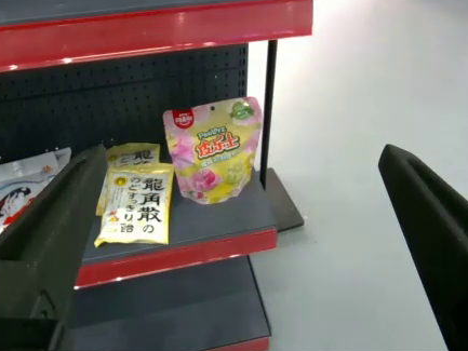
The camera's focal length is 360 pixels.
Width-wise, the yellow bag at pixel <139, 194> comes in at 120 mm.
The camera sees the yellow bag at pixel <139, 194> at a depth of 695 mm.
